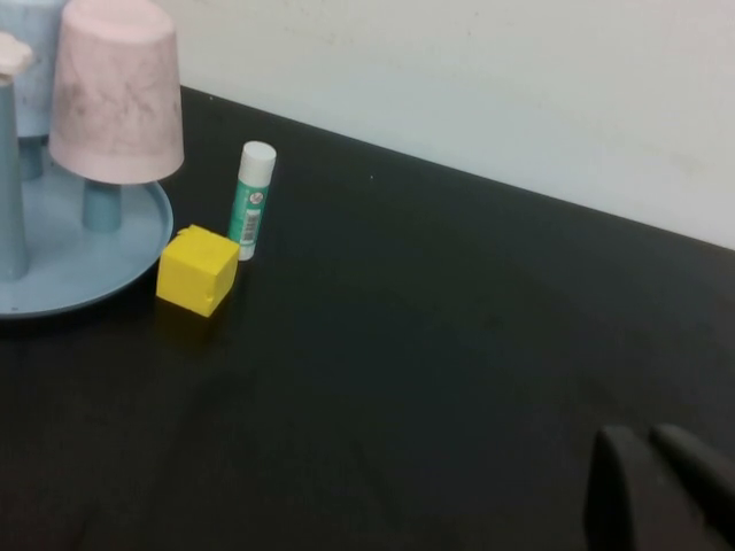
What depth would a depth sensor at the camera report for the spot at (694, 86)? Tell me briefly.
=> The spot at (694, 86) appears at a camera distance of 51.1 centimetres.
The spot at (238, 144) is how far from the camera? Tell me briefly.
=> Measured from the camera, the spot at (238, 144) is 49.9 centimetres away.
What's the depth of the spot at (342, 40) in this frame? Tell me briefly.
=> From where the picture was taken, the spot at (342, 40) is about 51.2 centimetres away.
Could you work out the distance between the spot at (238, 144) and the spot at (694, 86)? Tell me briefly.
=> The 3D distance between the spot at (238, 144) and the spot at (694, 86) comes to 33.4 centimetres.
Tell me the distance between the spot at (472, 46) and the spot at (719, 137). Tell me briefly.
=> The distance of the spot at (472, 46) from the spot at (719, 137) is about 20.3 centimetres.
Find the real distance, not the image one, between the spot at (463, 154) and the spot at (342, 40). Tell me briefly.
=> As the crow flies, the spot at (463, 154) to the spot at (342, 40) is 13.1 centimetres.
